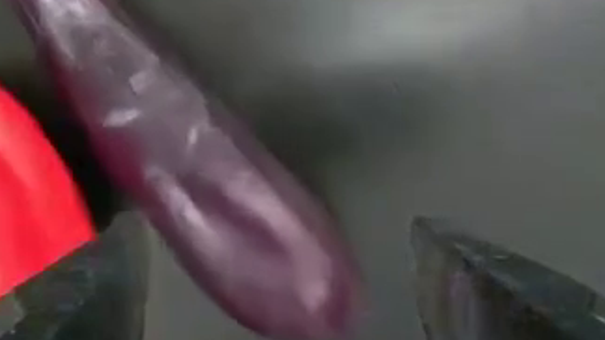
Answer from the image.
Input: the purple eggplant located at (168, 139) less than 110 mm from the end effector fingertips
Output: Yes.
